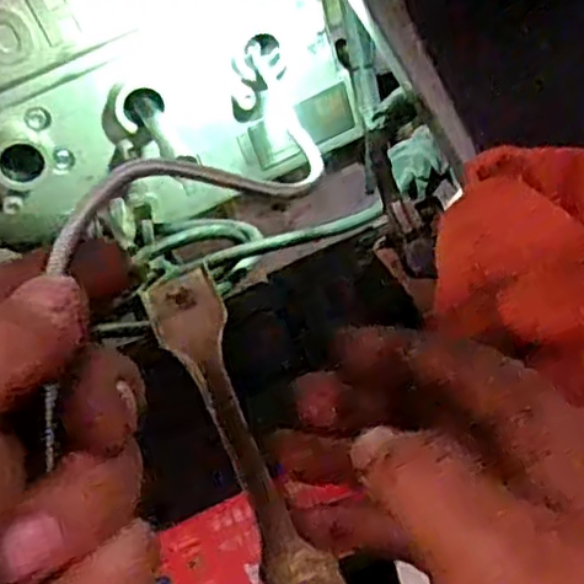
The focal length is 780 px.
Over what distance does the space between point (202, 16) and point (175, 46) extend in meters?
0.023

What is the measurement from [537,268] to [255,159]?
305mm

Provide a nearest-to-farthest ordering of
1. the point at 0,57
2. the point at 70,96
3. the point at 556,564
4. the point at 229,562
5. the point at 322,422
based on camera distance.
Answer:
the point at 556,564
the point at 322,422
the point at 229,562
the point at 0,57
the point at 70,96

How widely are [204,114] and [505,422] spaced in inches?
13.16

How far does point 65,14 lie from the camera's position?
41.4cm

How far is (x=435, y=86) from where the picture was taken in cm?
30.9

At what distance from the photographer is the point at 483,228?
0.832ft

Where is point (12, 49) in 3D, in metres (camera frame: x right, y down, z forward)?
(-0.142, -0.123, 0.414)

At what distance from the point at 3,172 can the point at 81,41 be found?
87mm

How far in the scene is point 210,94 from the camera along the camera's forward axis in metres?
0.476

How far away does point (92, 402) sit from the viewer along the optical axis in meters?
0.174

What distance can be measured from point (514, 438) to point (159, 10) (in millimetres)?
328

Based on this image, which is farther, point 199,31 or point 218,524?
point 199,31

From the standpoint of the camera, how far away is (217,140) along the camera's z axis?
0.489 m

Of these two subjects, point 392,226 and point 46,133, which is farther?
point 46,133

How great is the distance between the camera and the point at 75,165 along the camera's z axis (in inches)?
18.78

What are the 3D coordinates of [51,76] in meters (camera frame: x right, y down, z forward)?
(-0.128, -0.115, 0.432)

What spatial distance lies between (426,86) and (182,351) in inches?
5.61

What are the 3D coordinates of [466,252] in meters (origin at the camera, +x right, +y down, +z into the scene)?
(0.057, -0.013, 0.255)

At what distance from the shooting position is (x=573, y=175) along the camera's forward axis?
266 mm

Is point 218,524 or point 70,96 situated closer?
point 218,524

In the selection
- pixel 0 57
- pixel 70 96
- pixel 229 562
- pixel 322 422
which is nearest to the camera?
pixel 322 422

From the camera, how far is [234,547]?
29.4 cm
